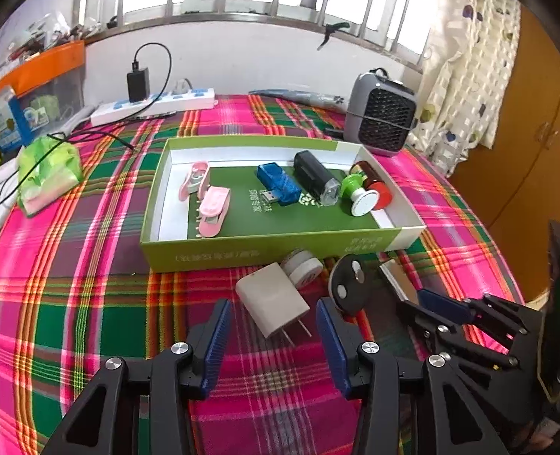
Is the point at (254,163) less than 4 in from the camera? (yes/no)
No
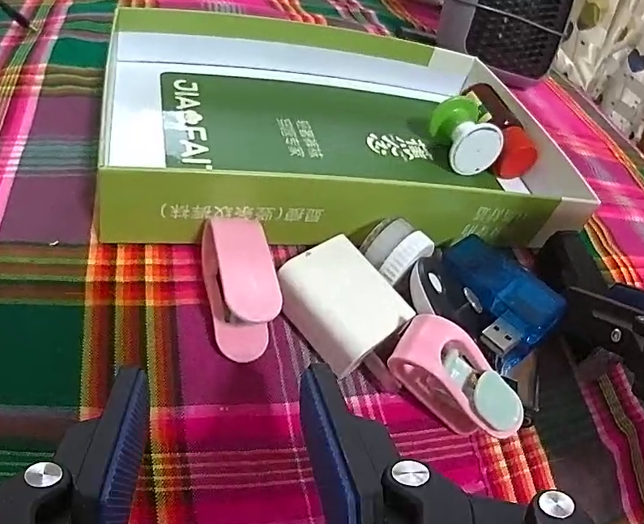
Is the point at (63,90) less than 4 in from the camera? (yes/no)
No
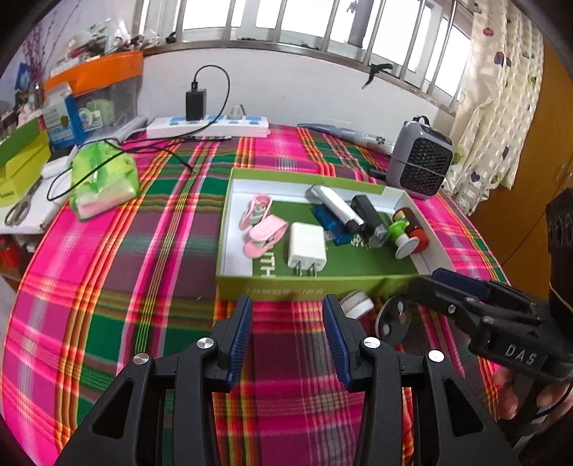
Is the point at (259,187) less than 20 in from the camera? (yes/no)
Yes
